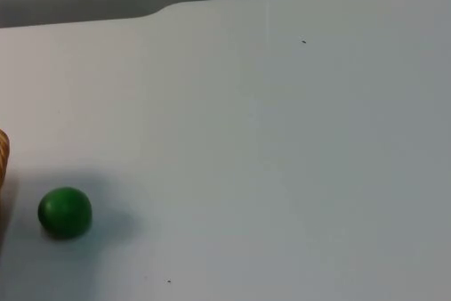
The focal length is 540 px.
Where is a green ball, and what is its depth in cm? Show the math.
Position in the image: (66, 209)
Opposite edges: (65, 187), (65, 238)
Size in the image = 238 - 187 = 51 px
Real size ≈ 4.4 cm
Depth = focal length · real size / size in the image = 540 · 4.4 / 51 = 46.6 cm
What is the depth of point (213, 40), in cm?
67.0
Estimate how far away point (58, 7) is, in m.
0.761
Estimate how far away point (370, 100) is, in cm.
58.2
